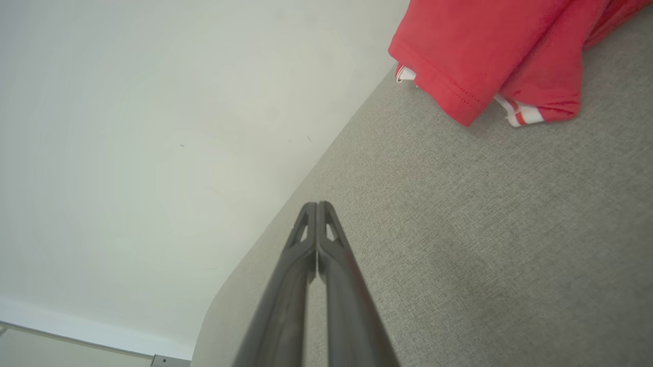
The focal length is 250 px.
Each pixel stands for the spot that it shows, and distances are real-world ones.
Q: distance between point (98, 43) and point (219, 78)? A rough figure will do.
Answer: Roughly 9 in
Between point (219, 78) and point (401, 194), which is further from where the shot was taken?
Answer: Point (219, 78)
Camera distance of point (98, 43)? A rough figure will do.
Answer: Roughly 17 in
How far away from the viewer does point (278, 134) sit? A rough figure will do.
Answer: Roughly 24 in
